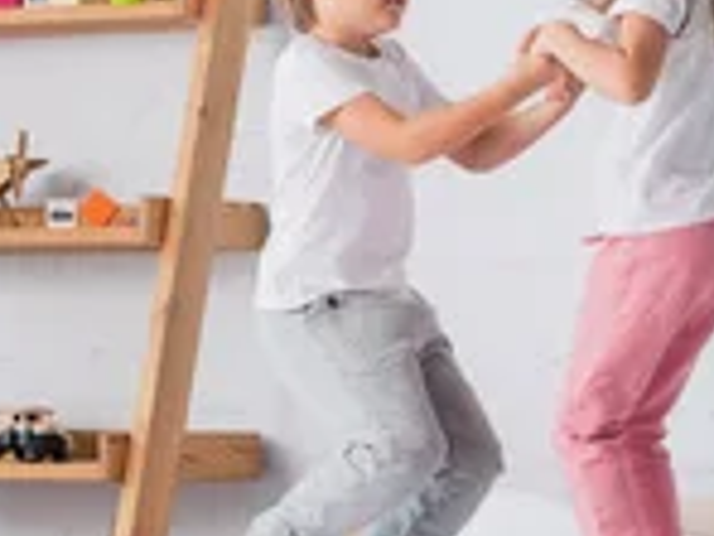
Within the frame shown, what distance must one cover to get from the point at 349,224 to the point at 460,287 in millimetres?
622

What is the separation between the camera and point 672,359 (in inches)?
149

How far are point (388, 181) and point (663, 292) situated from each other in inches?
17.0

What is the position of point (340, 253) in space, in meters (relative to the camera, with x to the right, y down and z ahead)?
(-0.02, -0.01, 3.98)

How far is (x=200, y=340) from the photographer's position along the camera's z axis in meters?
4.68

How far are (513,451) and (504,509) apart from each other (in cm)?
14

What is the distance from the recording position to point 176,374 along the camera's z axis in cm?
446

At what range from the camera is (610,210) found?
376 centimetres

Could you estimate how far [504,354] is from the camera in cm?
457

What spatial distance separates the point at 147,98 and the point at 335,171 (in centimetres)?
82

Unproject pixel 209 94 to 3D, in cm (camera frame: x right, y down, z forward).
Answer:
(-17, -20, 449)

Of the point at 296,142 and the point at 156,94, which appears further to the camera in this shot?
the point at 156,94

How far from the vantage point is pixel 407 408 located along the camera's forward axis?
3892 mm

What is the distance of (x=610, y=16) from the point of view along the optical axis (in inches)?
145

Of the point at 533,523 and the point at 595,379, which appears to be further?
the point at 533,523

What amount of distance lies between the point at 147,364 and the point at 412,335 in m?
0.57

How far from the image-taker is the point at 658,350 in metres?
3.73

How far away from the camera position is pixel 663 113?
3.72 meters

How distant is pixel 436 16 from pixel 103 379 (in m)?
0.64

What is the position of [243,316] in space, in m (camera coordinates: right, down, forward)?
(-0.14, 0.06, 4.73)

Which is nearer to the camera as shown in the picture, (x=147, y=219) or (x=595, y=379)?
(x=595, y=379)
